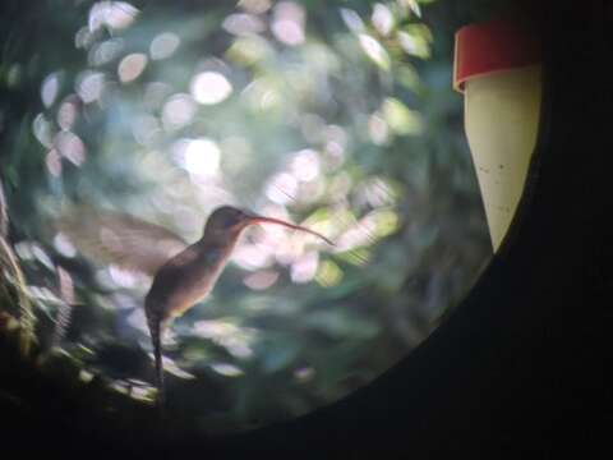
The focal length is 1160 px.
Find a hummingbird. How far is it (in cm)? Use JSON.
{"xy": [169, 260], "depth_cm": 50.9}
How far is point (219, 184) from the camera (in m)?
0.495
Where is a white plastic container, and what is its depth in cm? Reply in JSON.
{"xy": [498, 113], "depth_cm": 52.3}
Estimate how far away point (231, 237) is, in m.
0.497
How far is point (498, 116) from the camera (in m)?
0.522
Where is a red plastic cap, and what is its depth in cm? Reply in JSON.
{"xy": [492, 50], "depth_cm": 51.7}
